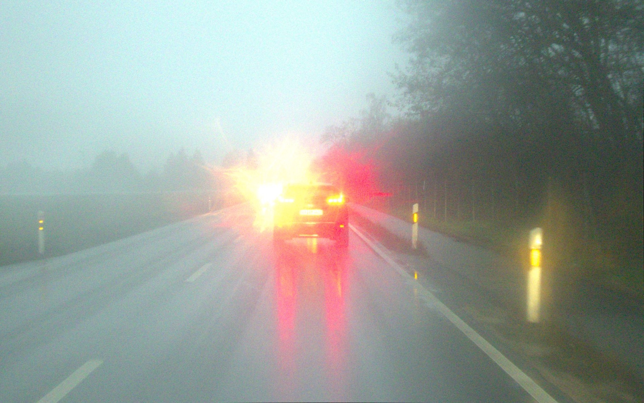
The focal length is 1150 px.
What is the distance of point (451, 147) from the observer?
59.8 metres

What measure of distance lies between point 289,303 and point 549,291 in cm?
1300

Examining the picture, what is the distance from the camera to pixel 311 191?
2560 cm

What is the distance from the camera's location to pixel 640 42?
20.6 meters

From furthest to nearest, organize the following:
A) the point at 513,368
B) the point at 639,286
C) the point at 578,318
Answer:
1. the point at 639,286
2. the point at 578,318
3. the point at 513,368

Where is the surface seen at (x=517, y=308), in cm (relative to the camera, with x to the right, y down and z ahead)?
(205, 114, 1196)

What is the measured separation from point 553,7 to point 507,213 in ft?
35.1

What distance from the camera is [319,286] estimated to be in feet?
83.8

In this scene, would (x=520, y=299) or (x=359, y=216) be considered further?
(x=359, y=216)

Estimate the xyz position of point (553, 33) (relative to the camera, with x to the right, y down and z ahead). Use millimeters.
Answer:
(5139, -3593, 25313)

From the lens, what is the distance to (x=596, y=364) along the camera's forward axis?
402 inches

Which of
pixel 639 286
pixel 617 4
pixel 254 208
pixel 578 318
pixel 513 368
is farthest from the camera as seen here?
pixel 254 208

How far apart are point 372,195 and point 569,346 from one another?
1539cm

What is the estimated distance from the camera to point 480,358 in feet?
34.3

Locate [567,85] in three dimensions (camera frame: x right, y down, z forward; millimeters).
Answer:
(6425, -2878, 29792)

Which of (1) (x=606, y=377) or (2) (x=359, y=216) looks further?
(2) (x=359, y=216)

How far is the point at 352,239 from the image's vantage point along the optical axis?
2555 centimetres

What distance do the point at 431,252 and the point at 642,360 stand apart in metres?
15.3

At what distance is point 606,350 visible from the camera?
1121cm

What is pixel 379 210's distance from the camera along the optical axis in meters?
25.6

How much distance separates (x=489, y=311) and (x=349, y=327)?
1197cm

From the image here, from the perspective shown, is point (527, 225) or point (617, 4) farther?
point (617, 4)

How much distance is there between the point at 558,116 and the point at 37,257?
14.7 meters
